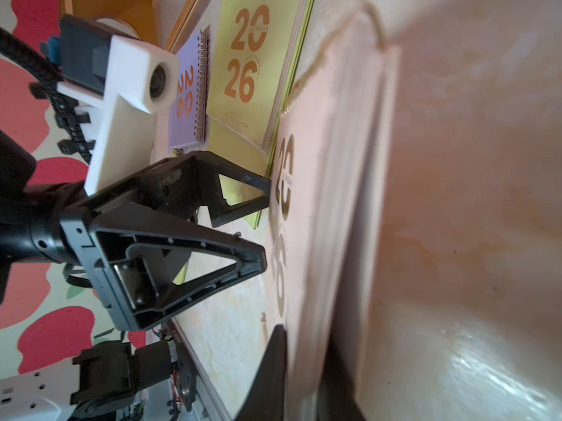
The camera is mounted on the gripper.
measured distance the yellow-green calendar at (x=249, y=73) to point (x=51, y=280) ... 68.4 centimetres.
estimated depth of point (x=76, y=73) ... 12.9 centimetres.
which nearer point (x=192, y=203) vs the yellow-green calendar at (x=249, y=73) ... Point (x=192, y=203).
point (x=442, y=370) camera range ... 11.3 centimetres.
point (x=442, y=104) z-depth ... 10.9 centimetres.
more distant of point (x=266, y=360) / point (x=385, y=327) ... Point (x=385, y=327).
